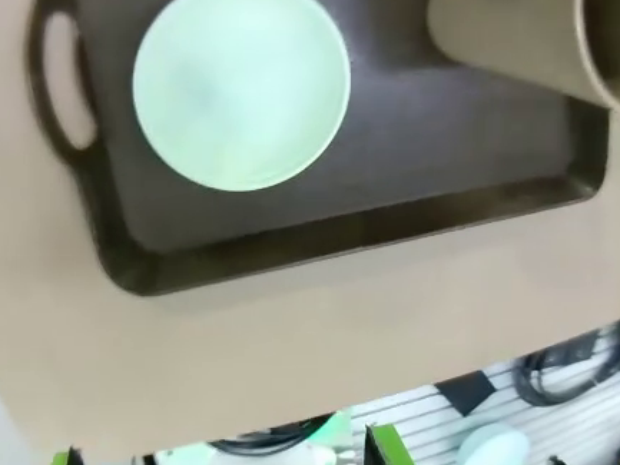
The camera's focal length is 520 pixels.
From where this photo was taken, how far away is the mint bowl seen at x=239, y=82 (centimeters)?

29.3 centimeters

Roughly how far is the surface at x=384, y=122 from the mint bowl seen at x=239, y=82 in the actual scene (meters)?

0.106 meters

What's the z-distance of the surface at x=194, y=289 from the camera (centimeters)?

35.9 centimeters

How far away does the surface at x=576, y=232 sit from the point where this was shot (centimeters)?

43.0 centimeters

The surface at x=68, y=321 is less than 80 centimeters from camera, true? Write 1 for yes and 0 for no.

1

